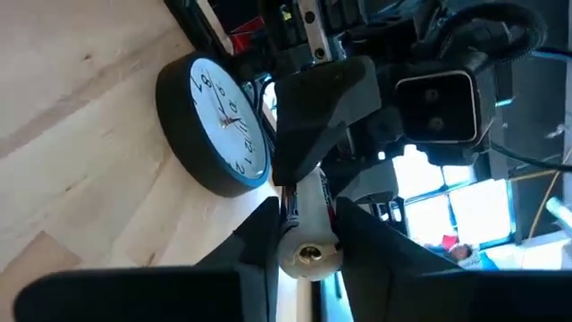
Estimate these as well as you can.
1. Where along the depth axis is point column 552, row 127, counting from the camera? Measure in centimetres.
315.8 centimetres
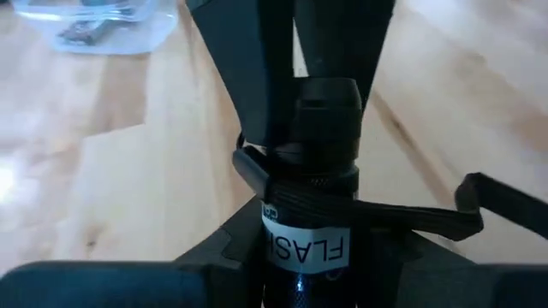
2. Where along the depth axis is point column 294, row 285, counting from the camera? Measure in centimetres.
7.4 centimetres
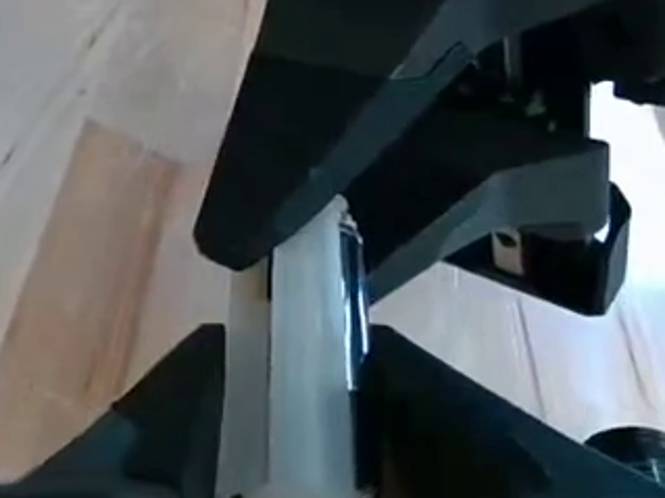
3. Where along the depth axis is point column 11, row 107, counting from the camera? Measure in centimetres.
17.1 centimetres
